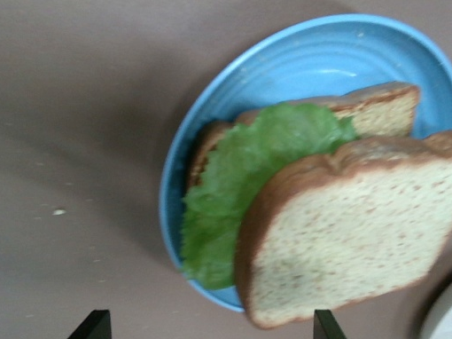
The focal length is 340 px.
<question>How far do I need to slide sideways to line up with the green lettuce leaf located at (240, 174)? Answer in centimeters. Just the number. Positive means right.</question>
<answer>1.3</answer>
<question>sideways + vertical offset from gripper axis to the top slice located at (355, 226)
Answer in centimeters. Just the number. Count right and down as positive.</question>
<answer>(6.9, -4.2)</answer>
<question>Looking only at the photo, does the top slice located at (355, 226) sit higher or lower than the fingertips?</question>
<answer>higher</answer>
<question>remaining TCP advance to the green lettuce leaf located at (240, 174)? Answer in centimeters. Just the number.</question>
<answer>1.3</answer>
